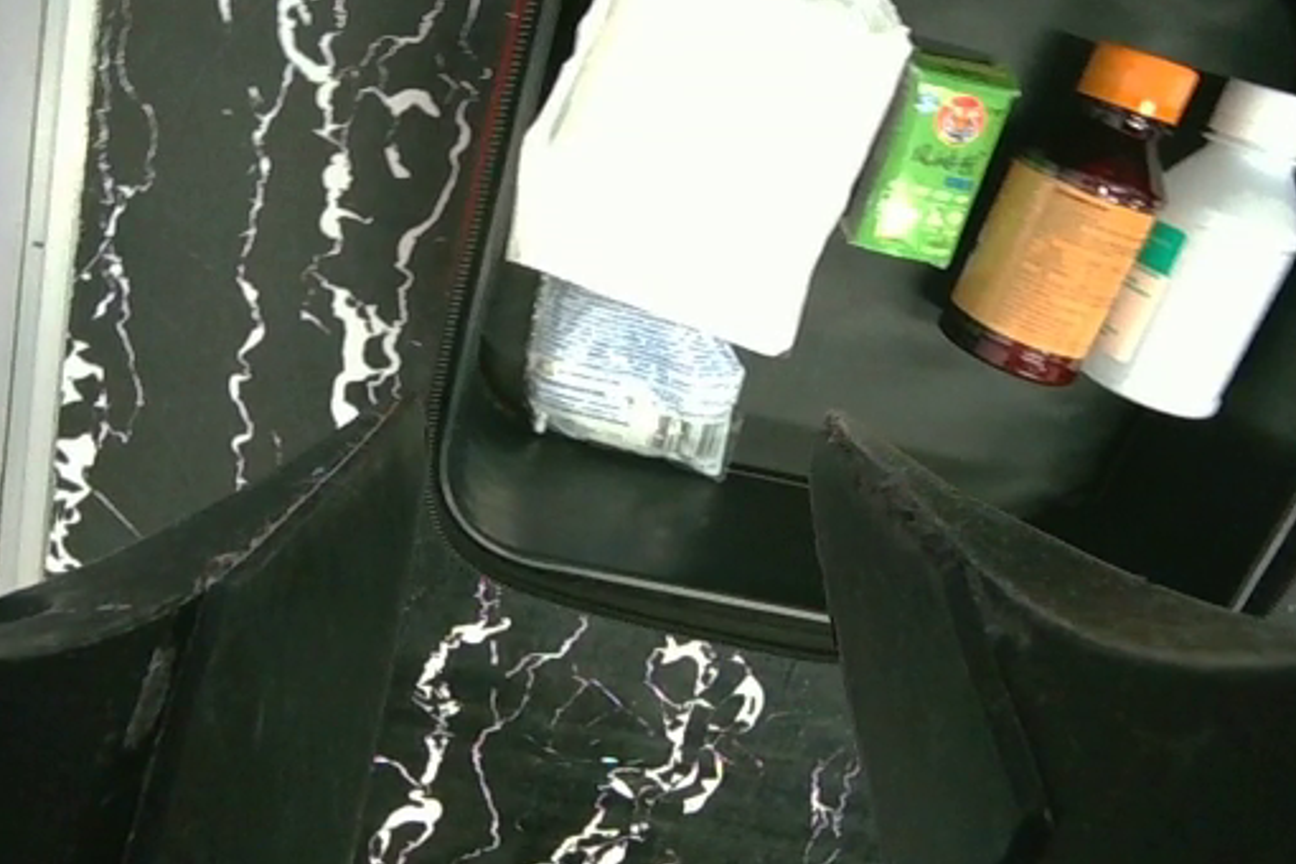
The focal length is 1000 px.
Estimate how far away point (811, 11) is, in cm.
26.1
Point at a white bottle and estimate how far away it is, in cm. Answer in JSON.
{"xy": [1228, 240], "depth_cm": 28.9}
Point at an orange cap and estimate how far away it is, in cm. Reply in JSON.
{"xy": [1154, 87], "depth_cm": 27.8}
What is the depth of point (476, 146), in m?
0.319
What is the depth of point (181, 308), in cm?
33.6
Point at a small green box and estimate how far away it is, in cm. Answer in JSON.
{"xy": [938, 138], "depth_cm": 29.2}
